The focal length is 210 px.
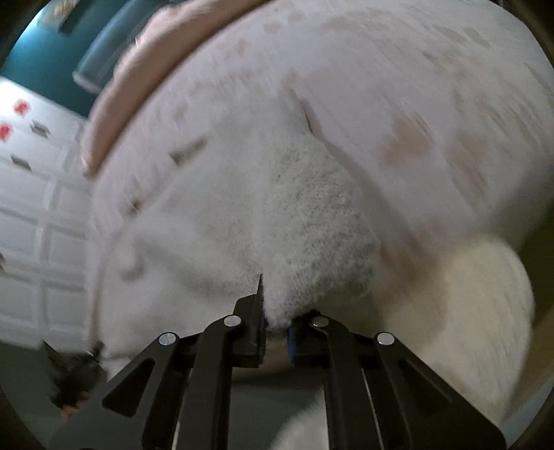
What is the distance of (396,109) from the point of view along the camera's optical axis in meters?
0.16

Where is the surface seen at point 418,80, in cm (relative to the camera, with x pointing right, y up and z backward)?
(14.8, 15.3, -14.6)

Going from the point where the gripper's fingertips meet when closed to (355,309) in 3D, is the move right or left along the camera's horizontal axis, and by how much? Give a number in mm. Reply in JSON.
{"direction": "right", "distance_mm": 58}

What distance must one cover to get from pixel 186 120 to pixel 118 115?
0.60 meters

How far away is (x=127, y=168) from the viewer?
489 millimetres

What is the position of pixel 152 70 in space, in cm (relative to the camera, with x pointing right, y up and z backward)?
(-46.6, 58.3, -53.3)

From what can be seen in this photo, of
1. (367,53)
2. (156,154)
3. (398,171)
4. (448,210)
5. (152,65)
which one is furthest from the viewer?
(152,65)

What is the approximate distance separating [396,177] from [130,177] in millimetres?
578

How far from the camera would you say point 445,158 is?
12.6cm

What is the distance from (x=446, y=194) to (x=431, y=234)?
3.5cm

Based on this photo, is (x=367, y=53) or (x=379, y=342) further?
(x=367, y=53)

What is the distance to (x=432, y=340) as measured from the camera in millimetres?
108

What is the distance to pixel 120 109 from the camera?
1.948 feet

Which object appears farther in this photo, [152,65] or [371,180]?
[152,65]

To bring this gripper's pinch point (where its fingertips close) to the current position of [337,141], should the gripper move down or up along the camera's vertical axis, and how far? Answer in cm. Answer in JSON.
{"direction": "up", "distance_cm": 11.6}

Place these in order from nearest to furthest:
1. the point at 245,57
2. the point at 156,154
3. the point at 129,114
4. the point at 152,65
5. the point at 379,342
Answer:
the point at 379,342
the point at 245,57
the point at 156,154
the point at 152,65
the point at 129,114

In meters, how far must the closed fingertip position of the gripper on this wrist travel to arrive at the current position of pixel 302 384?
0.10

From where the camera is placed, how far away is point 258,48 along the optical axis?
306mm

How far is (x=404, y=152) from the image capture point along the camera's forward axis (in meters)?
0.15

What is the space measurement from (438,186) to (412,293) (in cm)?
8.3

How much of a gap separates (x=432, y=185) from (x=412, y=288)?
0.08 meters

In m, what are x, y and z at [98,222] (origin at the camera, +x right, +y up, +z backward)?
(-0.631, 0.015, -0.560)

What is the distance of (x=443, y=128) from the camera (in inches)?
5.06

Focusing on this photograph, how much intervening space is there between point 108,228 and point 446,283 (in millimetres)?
714

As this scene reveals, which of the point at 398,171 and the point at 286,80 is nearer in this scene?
the point at 398,171

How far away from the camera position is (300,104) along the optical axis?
0.710 feet

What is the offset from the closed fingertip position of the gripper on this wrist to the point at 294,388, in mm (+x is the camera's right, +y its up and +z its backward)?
(14, -108, -21)
